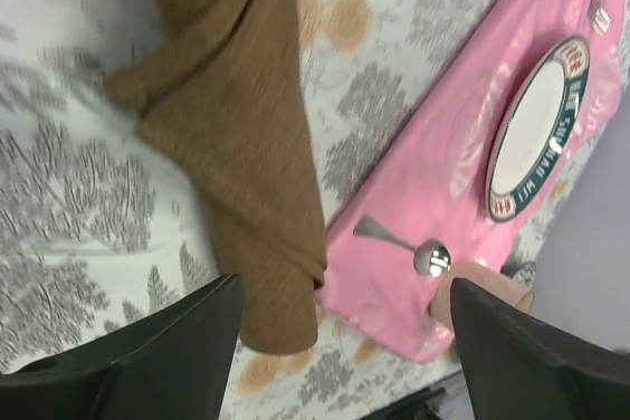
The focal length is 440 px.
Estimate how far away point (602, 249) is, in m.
0.781
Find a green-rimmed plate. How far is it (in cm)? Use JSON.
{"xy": [536, 127], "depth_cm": 48.4}
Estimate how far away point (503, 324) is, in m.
0.098
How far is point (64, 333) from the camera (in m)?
0.193
